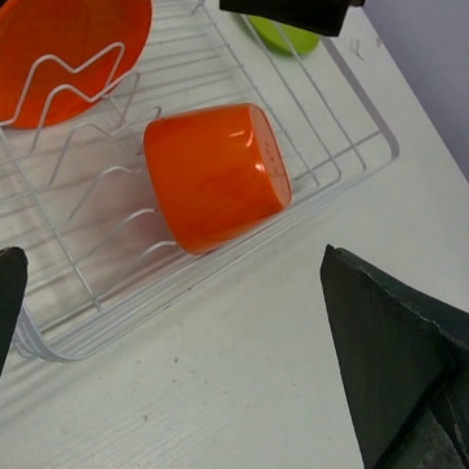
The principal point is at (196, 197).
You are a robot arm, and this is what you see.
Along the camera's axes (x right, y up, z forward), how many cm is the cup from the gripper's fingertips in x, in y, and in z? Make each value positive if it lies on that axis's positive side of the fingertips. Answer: 2.1, 4.9, 19.6
